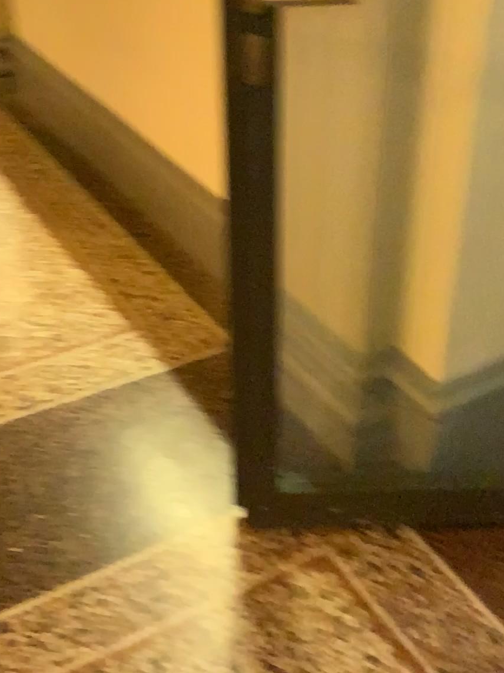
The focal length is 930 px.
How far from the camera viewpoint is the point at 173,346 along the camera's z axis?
7.90ft

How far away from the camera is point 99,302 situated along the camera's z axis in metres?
2.60

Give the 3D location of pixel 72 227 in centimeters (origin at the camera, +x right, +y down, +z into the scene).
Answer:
(-57, -35, 299)

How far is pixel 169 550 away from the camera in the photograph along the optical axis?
6.03 ft

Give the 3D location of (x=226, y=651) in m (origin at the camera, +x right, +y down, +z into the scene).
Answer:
(-0.04, 0.55, 1.64)

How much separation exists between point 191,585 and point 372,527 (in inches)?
14.7

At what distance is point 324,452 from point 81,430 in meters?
0.57

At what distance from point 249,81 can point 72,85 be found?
7.59ft

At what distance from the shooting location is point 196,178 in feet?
8.81

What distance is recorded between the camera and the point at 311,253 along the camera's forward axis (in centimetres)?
205

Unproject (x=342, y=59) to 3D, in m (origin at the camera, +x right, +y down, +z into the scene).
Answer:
(0.17, -0.53, 1.77)

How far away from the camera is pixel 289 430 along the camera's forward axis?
1.99 metres

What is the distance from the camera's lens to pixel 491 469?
1.87 m

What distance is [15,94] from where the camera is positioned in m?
3.96

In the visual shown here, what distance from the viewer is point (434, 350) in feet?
6.18

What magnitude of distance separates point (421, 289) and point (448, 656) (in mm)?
688

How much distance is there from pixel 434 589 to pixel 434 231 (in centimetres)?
67
